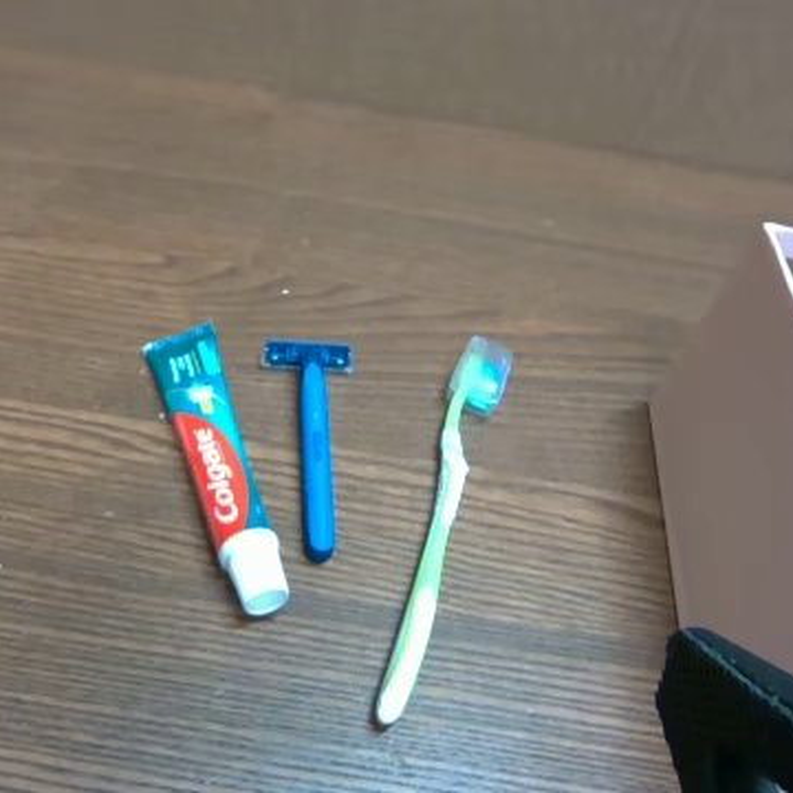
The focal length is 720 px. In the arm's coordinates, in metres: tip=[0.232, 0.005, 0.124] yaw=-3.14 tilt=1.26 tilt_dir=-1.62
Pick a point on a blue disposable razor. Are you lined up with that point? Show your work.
Blue disposable razor: at (316, 355)
Where the gripper would land if lowered straight down: below the image
Gap right in the image ≈ 0.020 m
Gap up in the image ≈ 0.211 m
Image right, in the arm's axes = (cos(yaw), sin(yaw)) = (cos(-3.14), sin(-3.14)) = (-1.000, -0.002)
Image up, in the arm's axes = (-sin(yaw), cos(yaw)) = (0.002, -1.000)
Move = gap right × image right + gap up × image up = 0.020 × (-1.000, -0.002) + 0.211 × (0.002, -1.000) = (-0.020, -0.211) m
Goal = tip + move = (0.232, 0.005) + (-0.020, -0.211) = (0.212, -0.206) m
Distance to move = √((-0.020)² + (-0.211)²) = 0.212 m
Lined up (within 0.02 m)? 0.212 ≥ 0.02, so no
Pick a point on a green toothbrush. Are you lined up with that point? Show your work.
Green toothbrush: at (485, 362)
Where the gripper would land if lowered straight down: below the image
Gap right in the image ≈ 0.103 m
Gap up in the image ≈ 0.217 m
Image right, in the arm's axes = (cos(yaw), sin(yaw)) = (cos(-3.14), sin(-3.14)) = (-1.000, -0.002)
Image up, in the arm's axes = (-sin(yaw), cos(yaw)) = (0.002, -1.000)
Move = gap right × image right + gap up × image up = 0.103 × (-1.000, -0.002) + 0.217 × (0.002, -1.000) = (-0.103, -0.217) m
Goal = tip + move = (0.232, 0.005) + (-0.103, -0.217) = (0.129, -0.212) m
Distance to move = √((-0.103)² + (-0.217)²) = 0.240 m
Lined up (within 0.02 m)? 0.240 ≥ 0.02, so no
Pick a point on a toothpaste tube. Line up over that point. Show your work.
Toothpaste tube: at (183, 355)
Where the gripper would land if lowered straight down: below the image
Gap right in the image ≈ -0.039 m
Gap up in the image ≈ 0.195 m
Image right, in the arm's axes = (cos(yaw), sin(yaw)) = (cos(-3.14), sin(-3.14)) = (-1.000, -0.002)
Image up, in the arm's axes = (-sin(yaw), cos(yaw)) = (0.002, -1.000)
Move = gap right × image right + gap up × image up = -0.039 × (-1.000, -0.002) + 0.195 × (0.002, -1.000) = (0.039, -0.195) m
Goal = tip + move = (0.232, 0.005) + (0.039, -0.195) = (0.271, -0.190) m
Distance to move = √(0.039² + (-0.195)²) = 0.199 m
Lined up already (within 0.02 m)? 0.199 ≥ 0.02, so no
